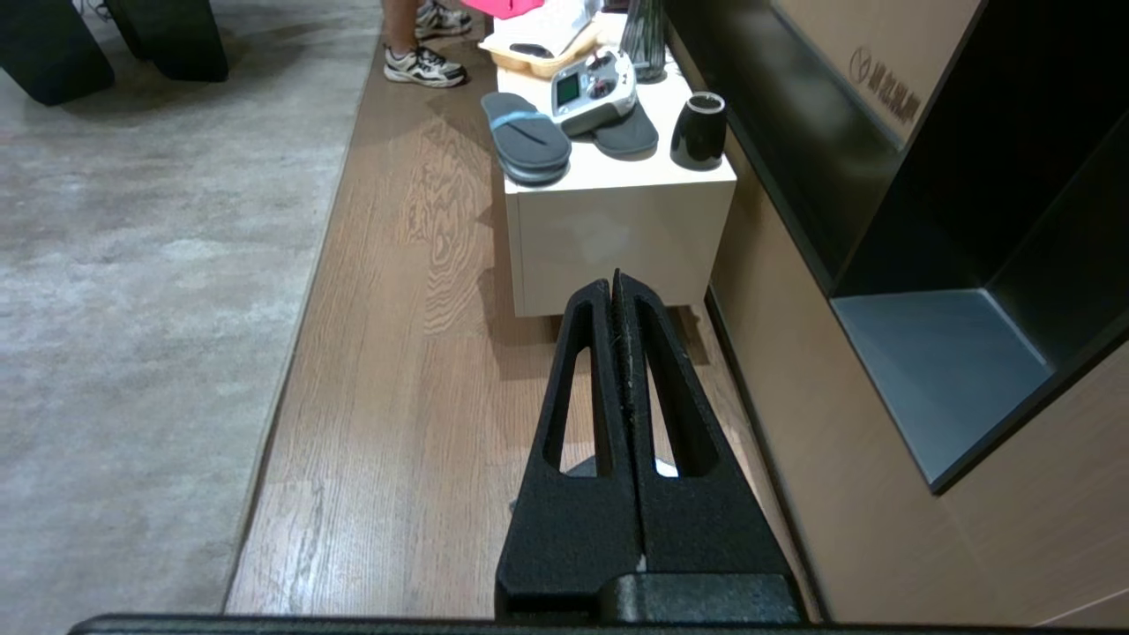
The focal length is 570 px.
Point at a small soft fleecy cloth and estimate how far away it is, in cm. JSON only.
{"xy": [531, 142], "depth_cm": 92.7}
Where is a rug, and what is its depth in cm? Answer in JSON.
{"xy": [170, 177], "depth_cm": 155.3}
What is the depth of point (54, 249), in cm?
134.7
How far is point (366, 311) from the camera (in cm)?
124.6
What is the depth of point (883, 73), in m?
0.672
